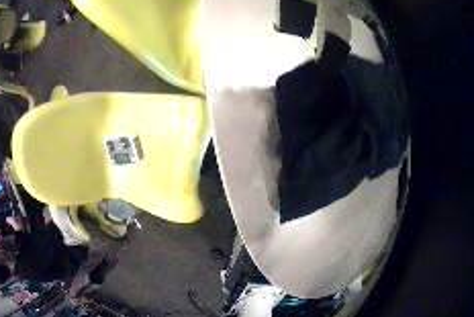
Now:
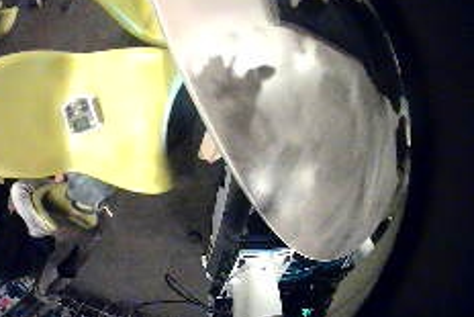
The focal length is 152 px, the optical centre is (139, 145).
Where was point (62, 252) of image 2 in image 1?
[95, 261]
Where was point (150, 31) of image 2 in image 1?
[188, 82]
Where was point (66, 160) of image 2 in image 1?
[106, 188]
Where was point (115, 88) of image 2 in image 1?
[154, 130]
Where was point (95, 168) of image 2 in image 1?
[132, 197]
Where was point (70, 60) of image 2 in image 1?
[112, 100]
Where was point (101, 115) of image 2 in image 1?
[140, 153]
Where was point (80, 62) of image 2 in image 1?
[122, 103]
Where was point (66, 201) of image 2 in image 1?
[99, 213]
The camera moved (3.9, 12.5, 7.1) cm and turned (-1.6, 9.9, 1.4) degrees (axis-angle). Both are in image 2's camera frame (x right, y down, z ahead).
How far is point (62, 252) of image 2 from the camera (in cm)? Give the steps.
Same point in image 1: (95, 261)
Lens distortion: too large to triangulate
Depth: about 79.9 cm
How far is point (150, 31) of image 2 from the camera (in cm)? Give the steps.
Same point in image 1: (188, 82)
Lens distortion: too large to triangulate
Depth: about 38.7 cm
